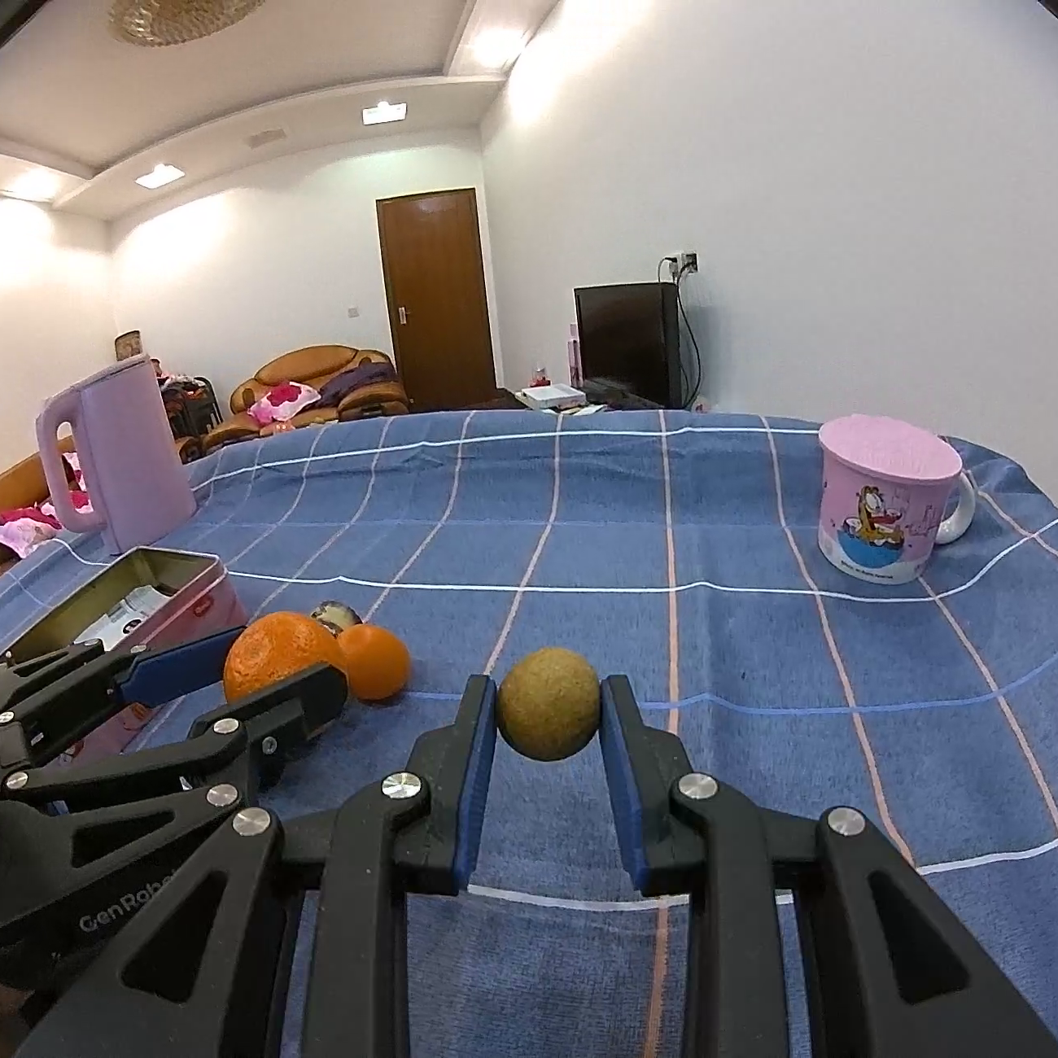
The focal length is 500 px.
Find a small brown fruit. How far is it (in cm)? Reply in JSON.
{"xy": [548, 714], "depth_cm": 10.8}
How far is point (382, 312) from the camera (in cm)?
378.5
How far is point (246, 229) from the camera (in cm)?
300.4
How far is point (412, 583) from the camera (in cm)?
32.1
